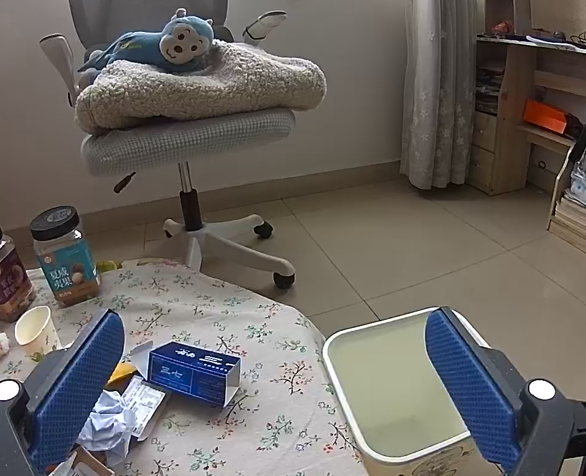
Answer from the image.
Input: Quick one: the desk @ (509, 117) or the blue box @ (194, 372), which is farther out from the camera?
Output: the desk
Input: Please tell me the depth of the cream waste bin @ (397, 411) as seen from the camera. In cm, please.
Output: 56.3 cm
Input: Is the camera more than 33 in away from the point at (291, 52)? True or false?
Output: true
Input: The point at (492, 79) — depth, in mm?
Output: 1366 mm
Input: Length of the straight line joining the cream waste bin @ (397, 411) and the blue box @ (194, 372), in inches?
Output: 14.1 in
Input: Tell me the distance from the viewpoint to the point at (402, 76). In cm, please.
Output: 154.5 cm
